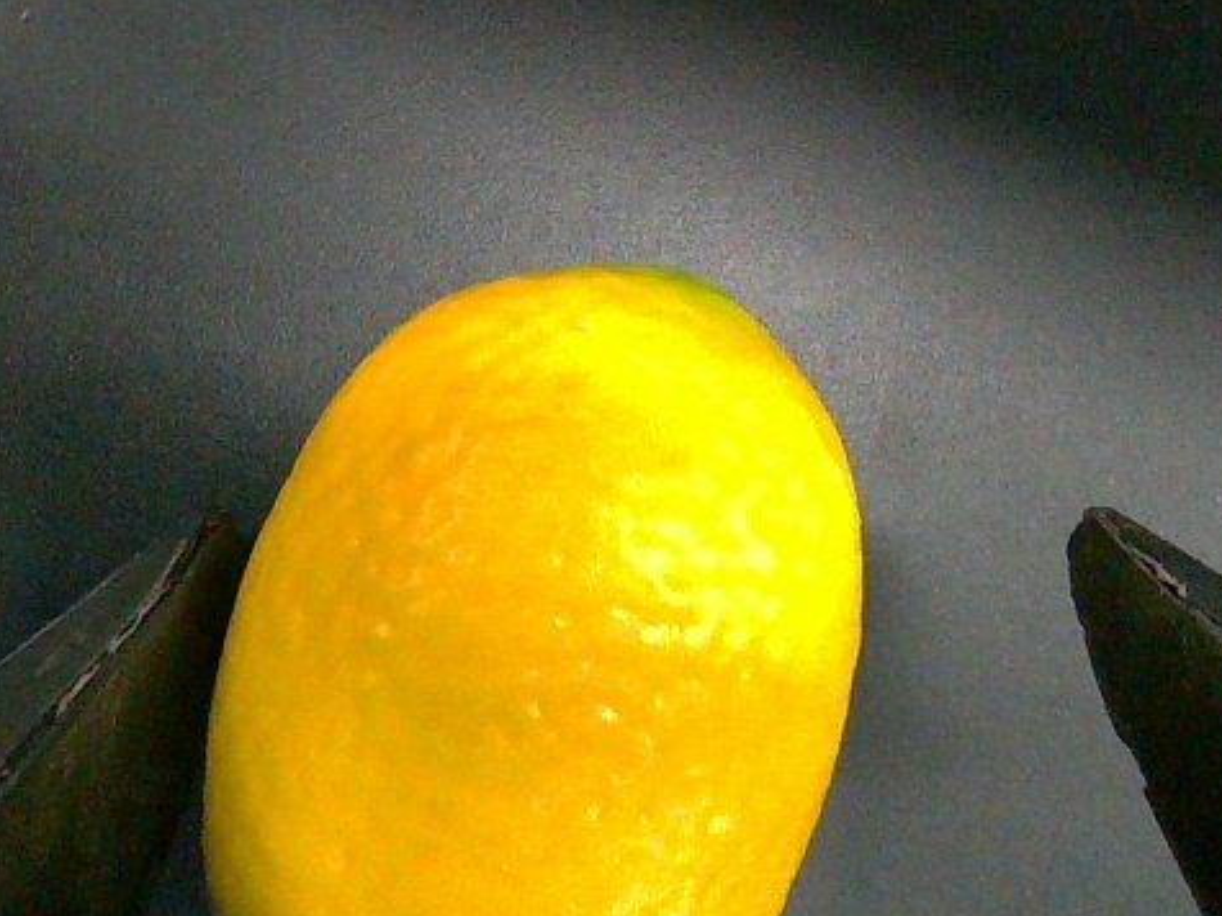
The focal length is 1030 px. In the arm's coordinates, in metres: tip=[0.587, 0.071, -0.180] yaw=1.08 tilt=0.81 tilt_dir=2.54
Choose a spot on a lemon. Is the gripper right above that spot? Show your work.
Lemon: at (538, 613)
Where the gripper would land: (641, 546)
Offset right in the image ≈ -0.014 m
Offset up in the image ≈ -0.006 m
Image right, in the arm's axes = (cos(yaw), sin(yaw)) = (cos(1.08), sin(1.08)) = (0.471, 0.882)
Image up, in the arm's axes = (-sin(yaw), cos(yaw)) = (-0.882, 0.471)
Move = offset right × image right + offset up × image up = -0.014 × (0.471, 0.882) + (-0.006) × (-0.882, 0.471) = (-0.001, -0.015) m
Goal = tip + move = (0.587, 0.071) + (-0.001, -0.015) = (0.586, 0.056) m
Distance to move = √((-0.001)² + (-0.015)²) = 0.015 m
Lined up (within 0.02 m)? 0.015 < 0.02, so yes
